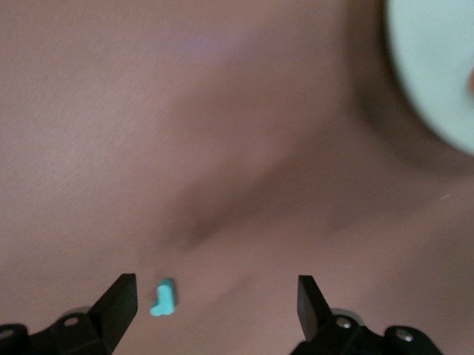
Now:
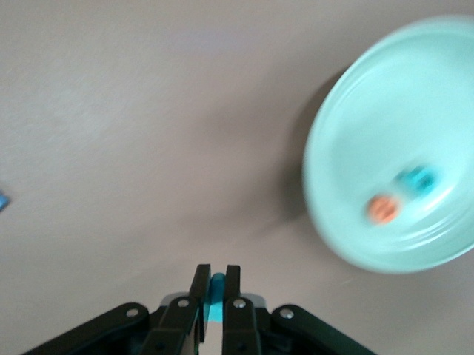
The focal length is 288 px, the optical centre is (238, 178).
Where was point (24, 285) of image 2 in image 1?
[38, 258]
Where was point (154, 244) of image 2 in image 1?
[192, 176]
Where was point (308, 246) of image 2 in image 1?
[398, 148]
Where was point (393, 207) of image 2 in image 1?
out of view
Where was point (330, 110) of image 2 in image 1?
out of view
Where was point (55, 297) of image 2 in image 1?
[79, 269]
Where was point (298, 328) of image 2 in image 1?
on the gripper
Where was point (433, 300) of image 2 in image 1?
out of view
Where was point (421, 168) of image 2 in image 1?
out of view
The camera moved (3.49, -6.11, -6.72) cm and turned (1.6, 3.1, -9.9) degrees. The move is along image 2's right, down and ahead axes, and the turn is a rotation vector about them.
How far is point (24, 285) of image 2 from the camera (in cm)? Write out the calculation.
Match in image 1: (38, 258)
Lens distortion: small
With the camera's turn undone = (38, 258) rotated by (-1.6, -3.1, 9.9) degrees = (0, 231)
Disparity in y = 231 − 285 = -54 px
Pixels from centre = 231 − 178 = 53 px
Depth = (focal length × move down − pixels from centre × move ahead) ÷ disparity = (288 × (-6.11) − 53 × (-6.72)) ÷ (-54) = (-1759.68 − (-356.16)) ÷ (-54) = -1403.52 ÷ (-54) = 26.0 cm
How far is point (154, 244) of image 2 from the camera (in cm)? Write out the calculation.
Match in image 1: (192, 176)
Lens distortion: small
With the camera's turn undone = (192, 176) rotated by (-1.6, -3.1, 9.9) degrees = (176, 175)
Disparity in y = 175 − 244 = -69 px
Pixels from centre = 175 − 178 = -3 px
Depth = (focal length × move down − pixels from centre × move ahead) ÷ disparity = (288 × (-6.11) − (-3) × (-6.72)) ÷ (-69) = (-1759.68 − 20.16) ÷ (-69) = -1779.84 ÷ (-69) = 25.8 cm
